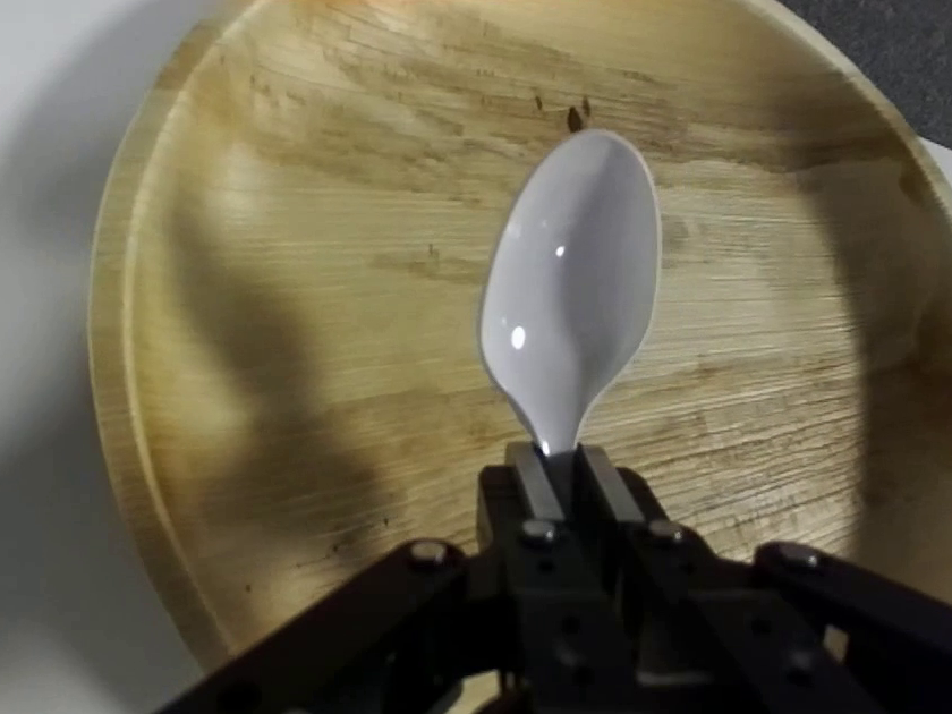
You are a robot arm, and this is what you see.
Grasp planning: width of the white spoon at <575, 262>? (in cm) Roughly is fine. approx. 4 centimeters
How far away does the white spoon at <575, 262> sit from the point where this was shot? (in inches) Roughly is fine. approx. 7 inches
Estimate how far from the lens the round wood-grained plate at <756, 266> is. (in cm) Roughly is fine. approx. 24 centimeters
